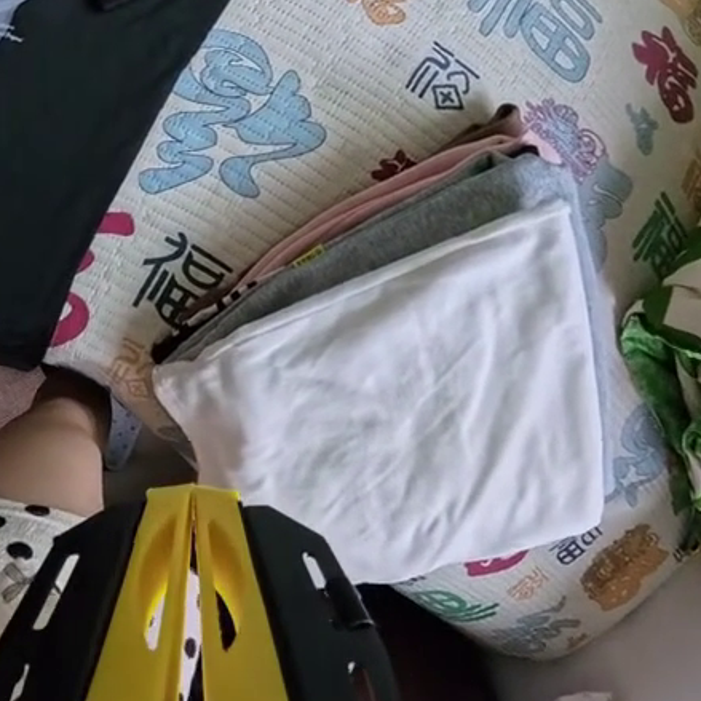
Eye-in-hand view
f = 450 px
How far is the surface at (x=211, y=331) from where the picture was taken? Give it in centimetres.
44.7 centimetres
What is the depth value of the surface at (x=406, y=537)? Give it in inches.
17.6 inches
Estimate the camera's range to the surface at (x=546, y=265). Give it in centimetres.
39.5 centimetres
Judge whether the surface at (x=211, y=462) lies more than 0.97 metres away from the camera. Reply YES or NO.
NO
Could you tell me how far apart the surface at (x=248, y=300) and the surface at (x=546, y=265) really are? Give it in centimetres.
27.0 centimetres
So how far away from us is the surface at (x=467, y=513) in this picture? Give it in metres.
0.438 metres
